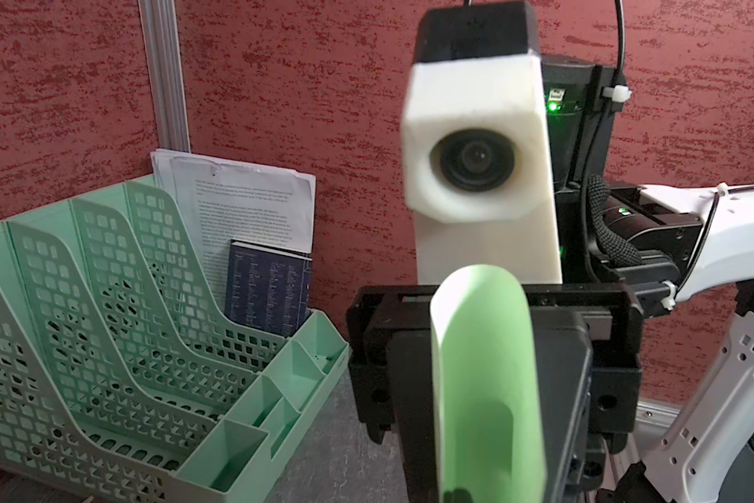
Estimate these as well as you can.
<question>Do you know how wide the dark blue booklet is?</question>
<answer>Approximately 0.131 m</answer>
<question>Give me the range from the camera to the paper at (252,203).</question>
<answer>Approximately 0.701 m</answer>
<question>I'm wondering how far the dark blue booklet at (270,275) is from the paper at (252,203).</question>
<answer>Approximately 0.108 m</answer>
